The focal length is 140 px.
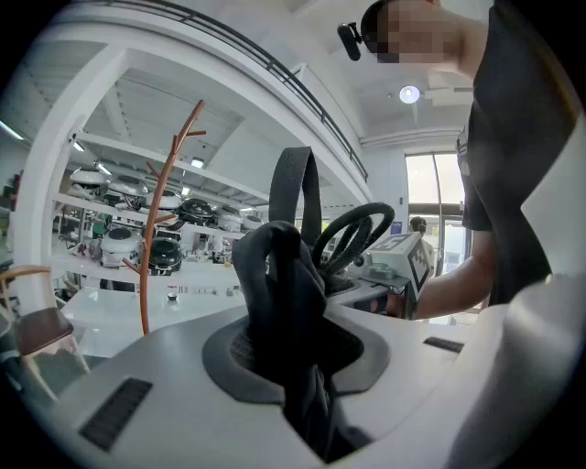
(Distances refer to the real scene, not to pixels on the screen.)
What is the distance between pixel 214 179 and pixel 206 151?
85.18 inches

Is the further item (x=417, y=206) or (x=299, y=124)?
(x=417, y=206)

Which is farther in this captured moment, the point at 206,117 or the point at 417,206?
the point at 417,206

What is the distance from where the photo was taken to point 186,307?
1.129 m

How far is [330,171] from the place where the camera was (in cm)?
224.3

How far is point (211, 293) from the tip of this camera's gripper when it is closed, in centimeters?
199.2

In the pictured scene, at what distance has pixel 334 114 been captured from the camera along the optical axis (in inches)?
117.94

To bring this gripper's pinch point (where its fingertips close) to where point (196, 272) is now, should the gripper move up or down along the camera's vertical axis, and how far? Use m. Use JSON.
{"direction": "down", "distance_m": 0.322}

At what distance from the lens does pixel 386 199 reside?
393.4 cm

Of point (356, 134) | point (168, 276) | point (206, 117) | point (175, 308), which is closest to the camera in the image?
point (168, 276)

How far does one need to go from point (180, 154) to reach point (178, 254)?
271.9 cm

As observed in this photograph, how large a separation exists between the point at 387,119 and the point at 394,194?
8.953 ft

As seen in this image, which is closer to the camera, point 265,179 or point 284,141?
point 284,141

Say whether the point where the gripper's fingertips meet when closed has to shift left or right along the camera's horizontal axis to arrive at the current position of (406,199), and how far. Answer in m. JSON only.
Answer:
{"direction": "right", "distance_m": 3.504}

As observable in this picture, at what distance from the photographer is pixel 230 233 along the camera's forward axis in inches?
45.22

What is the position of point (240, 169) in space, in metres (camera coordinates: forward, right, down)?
(2.910, -1.257, -1.491)

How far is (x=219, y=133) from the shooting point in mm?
1841

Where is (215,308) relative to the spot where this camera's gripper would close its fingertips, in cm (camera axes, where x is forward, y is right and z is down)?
(120.8, -89.2, 77.2)

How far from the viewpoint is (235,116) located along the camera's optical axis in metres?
1.507

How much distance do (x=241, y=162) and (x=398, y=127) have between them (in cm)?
511.2

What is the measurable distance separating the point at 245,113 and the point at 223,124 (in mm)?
770

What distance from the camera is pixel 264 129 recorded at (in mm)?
1458

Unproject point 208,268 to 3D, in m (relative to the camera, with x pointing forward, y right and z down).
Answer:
(1.408, -0.986, 0.394)

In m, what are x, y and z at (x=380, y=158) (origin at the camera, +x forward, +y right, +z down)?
(4.078, 3.012, -2.664)

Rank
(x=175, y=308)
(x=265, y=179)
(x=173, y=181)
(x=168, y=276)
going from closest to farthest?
1. (x=168, y=276)
2. (x=175, y=308)
3. (x=173, y=181)
4. (x=265, y=179)

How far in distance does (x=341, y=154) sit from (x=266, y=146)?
1336mm

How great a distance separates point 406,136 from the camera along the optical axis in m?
3.189
